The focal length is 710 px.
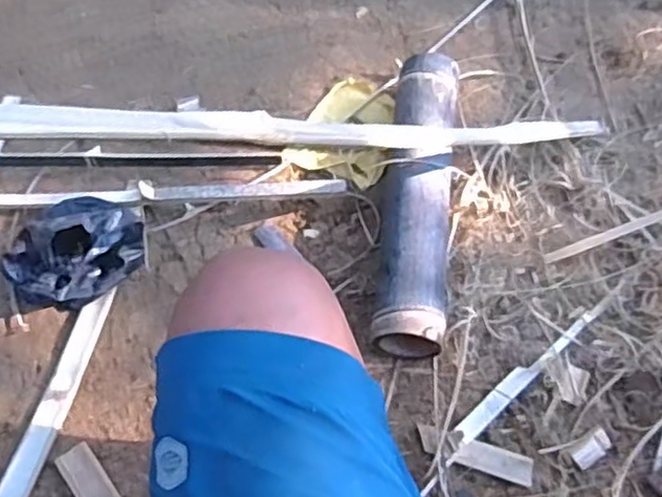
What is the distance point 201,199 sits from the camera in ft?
3.496

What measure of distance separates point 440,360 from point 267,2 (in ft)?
2.507

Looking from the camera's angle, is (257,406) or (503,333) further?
(503,333)

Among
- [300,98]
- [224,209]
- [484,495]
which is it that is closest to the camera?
[484,495]

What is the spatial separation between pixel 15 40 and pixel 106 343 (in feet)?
2.135

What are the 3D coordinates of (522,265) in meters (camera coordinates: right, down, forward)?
(0.273, 0.025, 1.028)

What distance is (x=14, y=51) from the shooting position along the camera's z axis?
4.127ft

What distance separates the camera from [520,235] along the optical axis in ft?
3.431

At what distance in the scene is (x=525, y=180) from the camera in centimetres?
108.6

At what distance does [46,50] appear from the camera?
126.5cm

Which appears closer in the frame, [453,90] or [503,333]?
[503,333]

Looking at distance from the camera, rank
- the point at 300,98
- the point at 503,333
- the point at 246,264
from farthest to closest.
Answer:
the point at 300,98 > the point at 503,333 > the point at 246,264

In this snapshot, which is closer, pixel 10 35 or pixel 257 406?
pixel 257 406

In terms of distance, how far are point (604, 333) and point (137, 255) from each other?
2.117 feet

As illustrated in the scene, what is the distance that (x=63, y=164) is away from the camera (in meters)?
1.121

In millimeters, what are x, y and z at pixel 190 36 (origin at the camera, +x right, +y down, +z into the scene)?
(-257, -387, 1275)

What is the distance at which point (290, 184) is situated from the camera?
1.062 metres

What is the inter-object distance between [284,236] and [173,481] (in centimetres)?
63.8

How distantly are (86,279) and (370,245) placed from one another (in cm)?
40.6

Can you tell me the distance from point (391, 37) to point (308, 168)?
1.048ft

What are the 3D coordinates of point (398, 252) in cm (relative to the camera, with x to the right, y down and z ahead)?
(9.0, 0.5, 94.7)

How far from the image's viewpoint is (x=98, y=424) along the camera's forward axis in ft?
3.038

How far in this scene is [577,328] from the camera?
0.979 meters
